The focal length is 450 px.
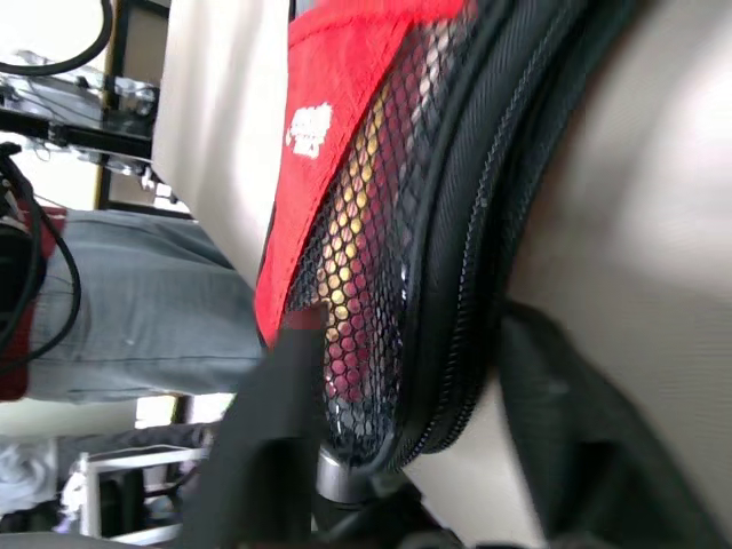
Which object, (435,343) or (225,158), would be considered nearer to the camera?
(435,343)

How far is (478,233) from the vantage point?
0.08 m

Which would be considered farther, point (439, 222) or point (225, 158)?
point (225, 158)

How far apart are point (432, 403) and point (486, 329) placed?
18mm

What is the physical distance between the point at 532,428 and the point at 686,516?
0.075 feet

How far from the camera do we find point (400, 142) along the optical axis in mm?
89

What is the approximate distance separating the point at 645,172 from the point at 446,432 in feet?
0.21

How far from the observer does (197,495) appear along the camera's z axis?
0.06m

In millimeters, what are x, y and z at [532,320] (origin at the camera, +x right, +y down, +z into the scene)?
(32, 9, 83)

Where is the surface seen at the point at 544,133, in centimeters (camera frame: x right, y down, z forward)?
(3.1, -2.4, 7.7)

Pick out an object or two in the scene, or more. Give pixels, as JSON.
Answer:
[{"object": "mesh", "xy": [353, 230]}]

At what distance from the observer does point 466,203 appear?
7.7 cm

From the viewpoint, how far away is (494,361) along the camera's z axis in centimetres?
9.3

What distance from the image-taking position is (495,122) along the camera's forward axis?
74 mm

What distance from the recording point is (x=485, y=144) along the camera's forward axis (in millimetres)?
75

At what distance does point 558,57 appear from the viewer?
7.4 centimetres

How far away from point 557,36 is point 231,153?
0.33 m

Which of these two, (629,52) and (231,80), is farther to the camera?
(231,80)
